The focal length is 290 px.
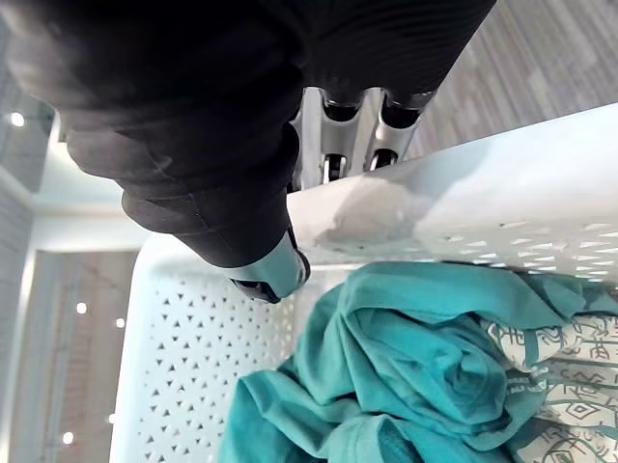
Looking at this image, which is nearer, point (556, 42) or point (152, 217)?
point (152, 217)

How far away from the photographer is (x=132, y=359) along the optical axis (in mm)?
187

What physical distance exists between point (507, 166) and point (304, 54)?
0.06 m

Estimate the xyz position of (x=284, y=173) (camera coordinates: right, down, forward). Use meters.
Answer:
(-0.004, -0.016, 0.068)

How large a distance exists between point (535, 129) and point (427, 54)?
0.03m

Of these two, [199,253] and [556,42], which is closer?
[199,253]

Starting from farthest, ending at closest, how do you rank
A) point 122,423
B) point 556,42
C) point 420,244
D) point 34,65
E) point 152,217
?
1. point 556,42
2. point 122,423
3. point 420,244
4. point 152,217
5. point 34,65

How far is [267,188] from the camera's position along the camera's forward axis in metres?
0.07

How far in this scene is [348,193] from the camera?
0.11 m

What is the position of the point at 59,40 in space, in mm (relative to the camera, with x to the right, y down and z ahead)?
(-31, -26, 36)

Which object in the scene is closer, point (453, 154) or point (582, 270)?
point (453, 154)

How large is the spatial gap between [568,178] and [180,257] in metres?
0.19

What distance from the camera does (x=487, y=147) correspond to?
0.08m

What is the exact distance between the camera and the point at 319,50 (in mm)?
66

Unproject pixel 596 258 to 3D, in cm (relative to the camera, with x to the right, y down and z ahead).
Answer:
(9.9, 0.6, 9.7)

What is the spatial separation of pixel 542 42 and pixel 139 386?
109.8 centimetres

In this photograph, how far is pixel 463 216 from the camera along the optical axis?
87 mm

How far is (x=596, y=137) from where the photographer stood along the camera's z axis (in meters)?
0.06

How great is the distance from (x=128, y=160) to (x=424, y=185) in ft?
0.25

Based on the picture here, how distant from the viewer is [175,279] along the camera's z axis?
0.20 metres

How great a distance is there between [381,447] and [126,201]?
0.14 meters

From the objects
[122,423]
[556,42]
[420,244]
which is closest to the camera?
[420,244]

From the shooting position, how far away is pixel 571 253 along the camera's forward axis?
0.10 meters
